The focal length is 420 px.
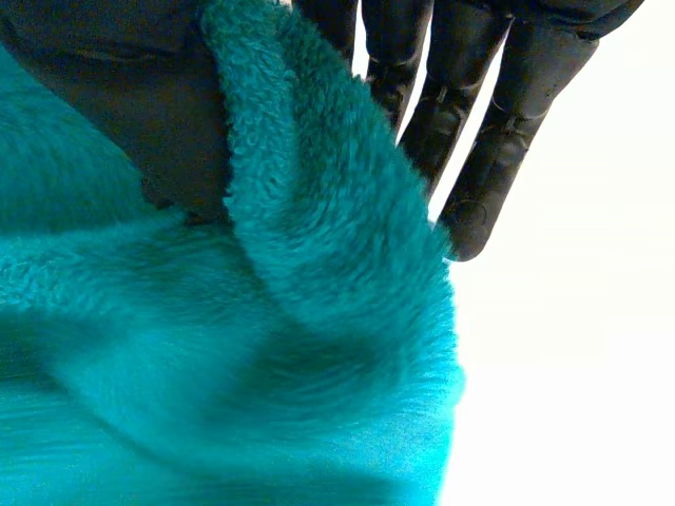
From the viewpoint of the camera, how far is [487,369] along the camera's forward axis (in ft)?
1.065

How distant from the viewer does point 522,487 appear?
0.775 feet

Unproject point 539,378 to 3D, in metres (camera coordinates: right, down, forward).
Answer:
(0.176, 0.111, 0.354)

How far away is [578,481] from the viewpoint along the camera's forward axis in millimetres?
272

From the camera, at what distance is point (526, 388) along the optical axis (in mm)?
331

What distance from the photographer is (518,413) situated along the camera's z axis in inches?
11.62

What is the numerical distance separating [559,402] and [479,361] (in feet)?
0.265

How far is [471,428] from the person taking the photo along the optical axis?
25.5 centimetres

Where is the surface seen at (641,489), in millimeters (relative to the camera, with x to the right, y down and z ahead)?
(230, 180, 308)

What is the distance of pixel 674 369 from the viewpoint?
419 mm

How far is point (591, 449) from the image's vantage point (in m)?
0.311

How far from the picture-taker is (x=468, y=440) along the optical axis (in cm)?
24.5

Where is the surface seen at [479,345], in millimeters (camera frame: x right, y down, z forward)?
(123, 81, 350)
